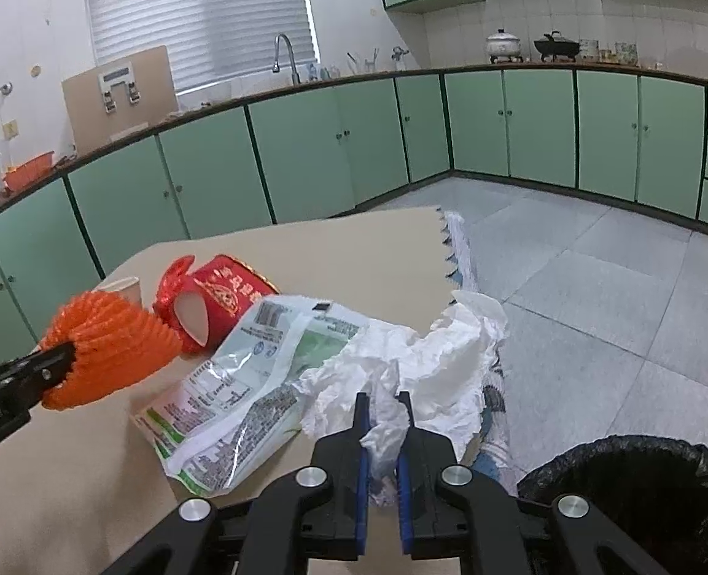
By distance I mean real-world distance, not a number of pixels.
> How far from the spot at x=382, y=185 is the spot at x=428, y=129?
1.8 ft
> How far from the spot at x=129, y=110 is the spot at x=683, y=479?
7.1 ft
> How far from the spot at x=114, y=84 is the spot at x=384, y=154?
5.1 ft
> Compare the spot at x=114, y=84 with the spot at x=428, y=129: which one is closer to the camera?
the spot at x=114, y=84
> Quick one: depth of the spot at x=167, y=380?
0.9 ft
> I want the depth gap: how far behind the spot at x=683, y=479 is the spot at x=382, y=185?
6.3 ft
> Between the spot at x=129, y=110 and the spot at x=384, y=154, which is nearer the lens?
the spot at x=129, y=110
